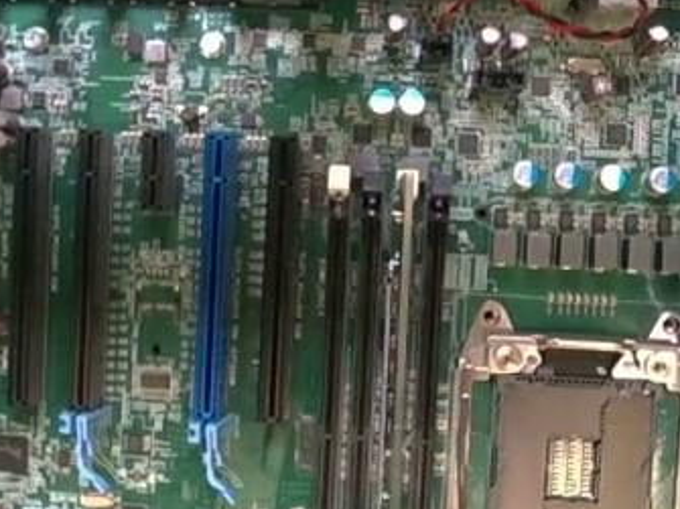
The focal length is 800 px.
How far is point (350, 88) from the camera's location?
0.852 ft

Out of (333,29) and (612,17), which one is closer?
(612,17)

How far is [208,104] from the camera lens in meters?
0.261

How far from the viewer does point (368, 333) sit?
0.840 feet

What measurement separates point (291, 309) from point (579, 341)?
92 mm

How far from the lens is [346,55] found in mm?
260

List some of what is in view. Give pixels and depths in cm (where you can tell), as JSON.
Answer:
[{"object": "ram", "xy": [402, 372]}, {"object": "CPU socket", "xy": [569, 473], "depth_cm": 25.5}]

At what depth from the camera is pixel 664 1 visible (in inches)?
10.04

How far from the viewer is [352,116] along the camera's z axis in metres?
0.259

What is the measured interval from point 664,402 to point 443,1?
0.480 feet

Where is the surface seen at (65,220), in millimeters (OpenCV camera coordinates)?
(-91, -11, 263)

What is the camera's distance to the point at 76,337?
0.850ft

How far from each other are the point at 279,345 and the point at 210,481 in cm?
5.4

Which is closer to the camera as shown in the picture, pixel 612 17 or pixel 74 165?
pixel 612 17

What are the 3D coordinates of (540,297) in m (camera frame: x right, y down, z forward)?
(0.064, 0.014, 0.257)

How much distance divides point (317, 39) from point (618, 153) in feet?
0.337

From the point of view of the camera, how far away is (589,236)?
254mm
